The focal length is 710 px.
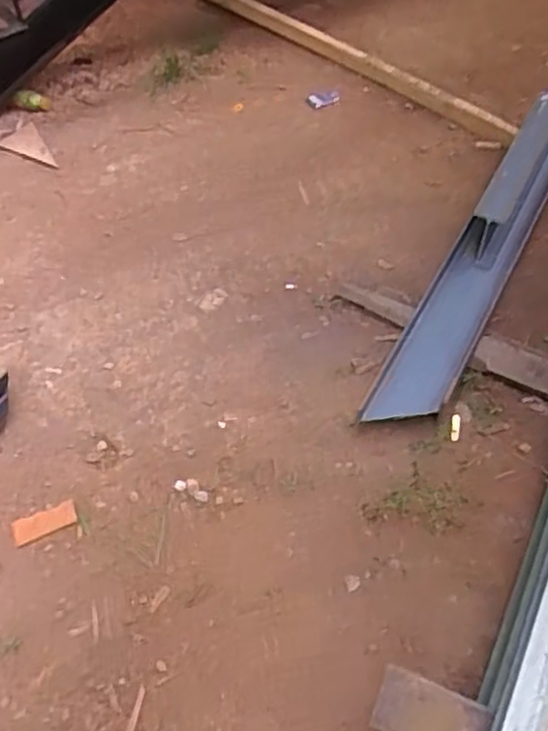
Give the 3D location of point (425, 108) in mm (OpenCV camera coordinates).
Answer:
(545, -923, 2524)

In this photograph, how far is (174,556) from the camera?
1.362 metres

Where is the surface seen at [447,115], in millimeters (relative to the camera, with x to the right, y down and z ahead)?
(621, -893, 2507)

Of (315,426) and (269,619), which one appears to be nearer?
(269,619)

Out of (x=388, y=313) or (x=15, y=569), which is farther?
(x=388, y=313)

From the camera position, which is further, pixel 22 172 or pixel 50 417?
pixel 22 172

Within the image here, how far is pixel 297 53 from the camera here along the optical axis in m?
2.658

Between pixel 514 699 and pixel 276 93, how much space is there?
6.638 feet

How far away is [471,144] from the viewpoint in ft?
7.534

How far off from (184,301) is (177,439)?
0.410m

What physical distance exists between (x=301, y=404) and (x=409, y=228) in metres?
0.700

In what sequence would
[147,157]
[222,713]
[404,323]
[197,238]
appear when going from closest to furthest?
[222,713], [404,323], [197,238], [147,157]

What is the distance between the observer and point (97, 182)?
6.793 ft

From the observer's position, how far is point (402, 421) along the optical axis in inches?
60.39

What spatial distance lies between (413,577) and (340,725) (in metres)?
0.288

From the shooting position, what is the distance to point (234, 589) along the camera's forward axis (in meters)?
1.329

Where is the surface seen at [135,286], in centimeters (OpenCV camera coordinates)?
(-35.3, -20.2, 179.8)

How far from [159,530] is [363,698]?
481 millimetres

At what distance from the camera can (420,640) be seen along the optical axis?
126.5cm

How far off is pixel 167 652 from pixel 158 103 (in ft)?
6.033

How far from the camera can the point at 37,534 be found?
54.86 inches

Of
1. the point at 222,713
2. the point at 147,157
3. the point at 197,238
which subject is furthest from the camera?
the point at 147,157

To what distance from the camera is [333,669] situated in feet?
4.081
